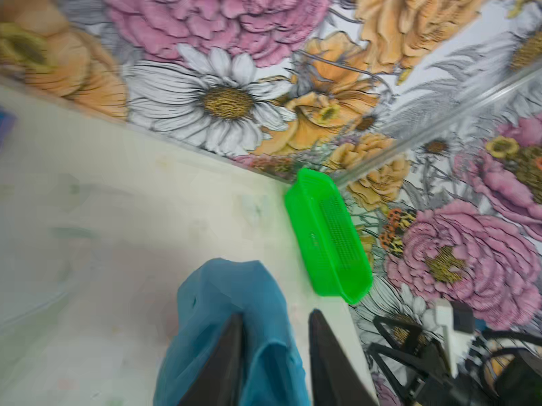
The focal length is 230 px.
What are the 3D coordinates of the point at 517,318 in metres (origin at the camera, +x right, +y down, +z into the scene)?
(0.608, 0.265, 0.554)

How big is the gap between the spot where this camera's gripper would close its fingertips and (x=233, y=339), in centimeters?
2.3

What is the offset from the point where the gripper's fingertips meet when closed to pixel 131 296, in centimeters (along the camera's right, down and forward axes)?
(-19.5, 7.4, 23.1)

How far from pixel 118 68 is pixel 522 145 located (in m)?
0.932

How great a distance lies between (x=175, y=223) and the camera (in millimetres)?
419

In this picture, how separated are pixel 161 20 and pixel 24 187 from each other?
0.270m

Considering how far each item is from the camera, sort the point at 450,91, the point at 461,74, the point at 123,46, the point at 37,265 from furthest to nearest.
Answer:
the point at 450,91
the point at 461,74
the point at 123,46
the point at 37,265

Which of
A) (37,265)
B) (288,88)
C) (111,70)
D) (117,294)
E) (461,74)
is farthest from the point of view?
(461,74)

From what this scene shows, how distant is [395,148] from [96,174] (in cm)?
82.2

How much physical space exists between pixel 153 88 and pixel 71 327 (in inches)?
13.81

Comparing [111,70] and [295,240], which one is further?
[295,240]

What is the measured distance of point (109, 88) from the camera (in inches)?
15.18

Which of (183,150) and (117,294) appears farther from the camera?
(183,150)

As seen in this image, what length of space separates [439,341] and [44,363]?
0.526 m

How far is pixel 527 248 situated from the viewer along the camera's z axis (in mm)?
555

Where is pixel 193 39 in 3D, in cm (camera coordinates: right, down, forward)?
(-11.9, -23.7, 34.9)

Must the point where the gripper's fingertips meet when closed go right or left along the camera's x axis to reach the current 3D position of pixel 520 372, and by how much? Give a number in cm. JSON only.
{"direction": "right", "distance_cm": 31.4}

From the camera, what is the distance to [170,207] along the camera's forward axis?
42.3 centimetres

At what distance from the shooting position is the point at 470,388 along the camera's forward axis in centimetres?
31.5

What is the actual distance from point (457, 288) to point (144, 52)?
894mm

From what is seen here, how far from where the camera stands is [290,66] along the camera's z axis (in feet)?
1.401

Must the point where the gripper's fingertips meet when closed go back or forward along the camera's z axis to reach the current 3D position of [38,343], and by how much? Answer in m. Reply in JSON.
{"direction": "forward", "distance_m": 0.155}

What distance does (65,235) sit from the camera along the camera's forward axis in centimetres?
30.0

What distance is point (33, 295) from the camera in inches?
10.26

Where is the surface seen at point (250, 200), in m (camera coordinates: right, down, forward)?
(-0.054, -0.008, 0.600)

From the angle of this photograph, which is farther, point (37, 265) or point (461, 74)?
point (461, 74)

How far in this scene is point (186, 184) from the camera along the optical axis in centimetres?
46.9
